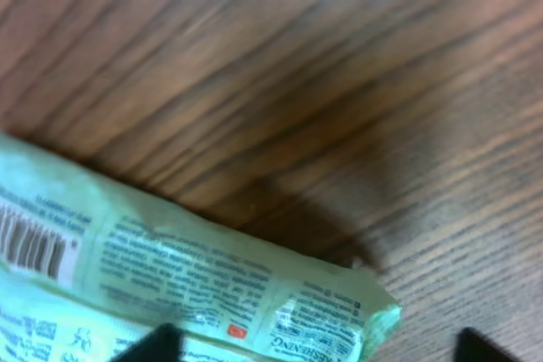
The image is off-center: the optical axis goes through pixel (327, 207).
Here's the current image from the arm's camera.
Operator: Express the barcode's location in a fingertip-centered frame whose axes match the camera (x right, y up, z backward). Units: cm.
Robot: (-7.7, 2.4, -0.3)
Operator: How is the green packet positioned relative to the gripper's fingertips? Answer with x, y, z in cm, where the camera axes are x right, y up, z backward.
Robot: (-5.8, 2.0, -0.3)
